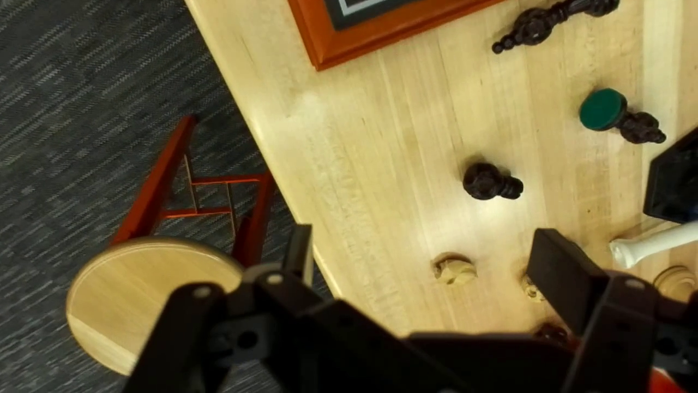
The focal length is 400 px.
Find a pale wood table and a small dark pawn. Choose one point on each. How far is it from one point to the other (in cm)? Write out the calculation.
Pale wood table: at (377, 142), depth ≈ 27.1 cm
Small dark pawn: at (488, 180), depth ≈ 27.0 cm
Difference across the image ≈ 7.9 cm
Depth difference = 27.1 - 27.0 = 0.1 cm
Straight-line distance = sqrt(difference across the image^2 + depth difference^2) = sqrt(7.9^2 + 0.1^2) = 7.9 cm
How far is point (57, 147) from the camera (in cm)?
120.0
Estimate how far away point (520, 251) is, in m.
0.33
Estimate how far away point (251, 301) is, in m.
0.11
